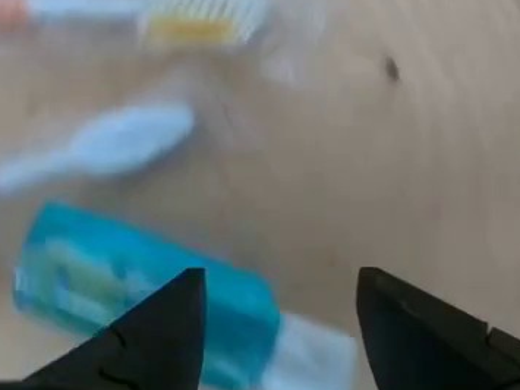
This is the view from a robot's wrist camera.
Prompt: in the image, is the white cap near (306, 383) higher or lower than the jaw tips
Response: Lower.

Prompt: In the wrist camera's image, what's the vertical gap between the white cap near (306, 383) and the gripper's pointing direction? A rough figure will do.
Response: 43 mm down.

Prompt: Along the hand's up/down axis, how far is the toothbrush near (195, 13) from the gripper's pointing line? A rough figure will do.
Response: 59 mm up.

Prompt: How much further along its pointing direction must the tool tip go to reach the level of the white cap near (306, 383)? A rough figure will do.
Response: About 17 mm.

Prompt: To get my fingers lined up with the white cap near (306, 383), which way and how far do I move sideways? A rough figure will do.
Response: 10 mm to the right.

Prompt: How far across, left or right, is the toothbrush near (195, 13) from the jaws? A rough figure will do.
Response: 22 mm to the left.

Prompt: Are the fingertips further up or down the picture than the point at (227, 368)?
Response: Up.

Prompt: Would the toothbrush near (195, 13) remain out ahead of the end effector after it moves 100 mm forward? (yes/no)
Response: No.

